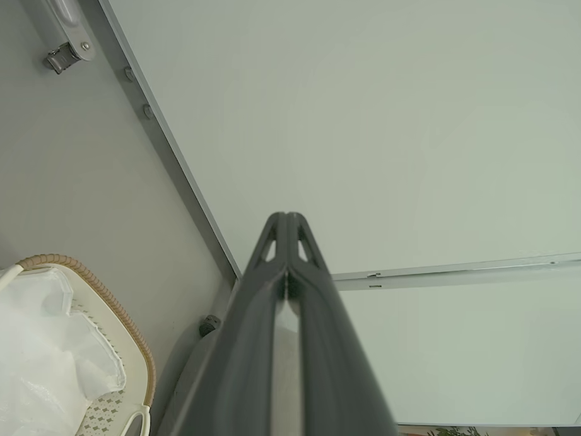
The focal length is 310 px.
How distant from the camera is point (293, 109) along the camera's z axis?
0.633m

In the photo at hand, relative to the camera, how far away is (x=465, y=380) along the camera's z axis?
1135mm

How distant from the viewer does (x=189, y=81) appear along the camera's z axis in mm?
621

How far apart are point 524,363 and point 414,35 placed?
109.7 centimetres

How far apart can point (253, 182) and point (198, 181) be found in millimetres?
145

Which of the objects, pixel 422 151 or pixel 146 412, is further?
pixel 422 151

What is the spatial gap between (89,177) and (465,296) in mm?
982

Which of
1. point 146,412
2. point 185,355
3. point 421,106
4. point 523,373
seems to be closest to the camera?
point 146,412

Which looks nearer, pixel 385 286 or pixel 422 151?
pixel 422 151

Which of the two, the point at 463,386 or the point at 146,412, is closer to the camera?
the point at 146,412

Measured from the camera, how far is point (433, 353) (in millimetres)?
1065

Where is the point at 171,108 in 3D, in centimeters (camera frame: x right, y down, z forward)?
(-26.5, -24.3, 66.2)

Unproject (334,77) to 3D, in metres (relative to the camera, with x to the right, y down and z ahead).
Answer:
(0.084, -0.272, 0.586)

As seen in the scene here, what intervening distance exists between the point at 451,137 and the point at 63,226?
74.4cm

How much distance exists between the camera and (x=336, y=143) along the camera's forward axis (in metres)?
0.668

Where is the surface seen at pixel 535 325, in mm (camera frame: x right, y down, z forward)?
(719, 316, 920)

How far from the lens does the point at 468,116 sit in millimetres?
595

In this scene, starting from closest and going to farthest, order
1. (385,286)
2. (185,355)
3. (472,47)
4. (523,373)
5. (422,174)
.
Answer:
(472,47) < (422,174) < (185,355) < (385,286) < (523,373)

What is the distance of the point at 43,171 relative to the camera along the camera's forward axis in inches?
18.70

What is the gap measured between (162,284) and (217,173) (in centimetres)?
29.8

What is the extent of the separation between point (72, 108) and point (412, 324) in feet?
3.473

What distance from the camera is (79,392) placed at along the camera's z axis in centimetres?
45.0

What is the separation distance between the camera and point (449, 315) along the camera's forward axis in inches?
37.35
